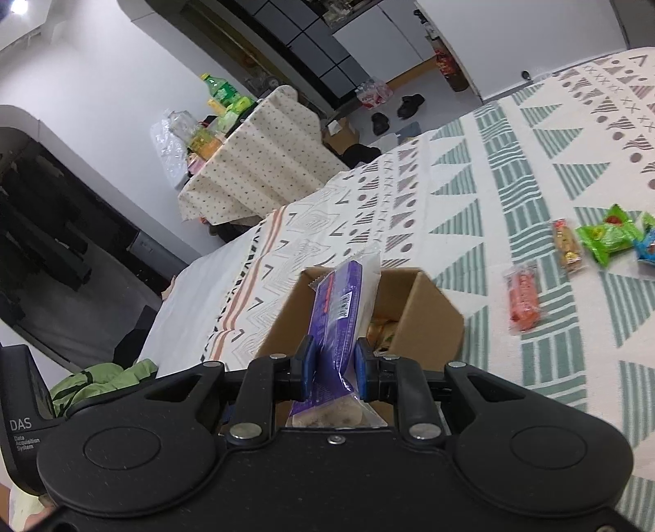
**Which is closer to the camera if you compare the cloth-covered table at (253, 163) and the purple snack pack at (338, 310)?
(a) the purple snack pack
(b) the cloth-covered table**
(a) the purple snack pack

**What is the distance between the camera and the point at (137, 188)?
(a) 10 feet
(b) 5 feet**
(b) 5 feet

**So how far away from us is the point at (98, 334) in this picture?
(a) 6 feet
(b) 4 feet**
(a) 6 feet

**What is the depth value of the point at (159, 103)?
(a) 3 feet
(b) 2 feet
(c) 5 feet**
(c) 5 feet

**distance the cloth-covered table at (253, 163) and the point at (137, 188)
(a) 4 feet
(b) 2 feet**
(a) 4 feet

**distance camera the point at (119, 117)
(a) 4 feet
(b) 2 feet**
(a) 4 feet

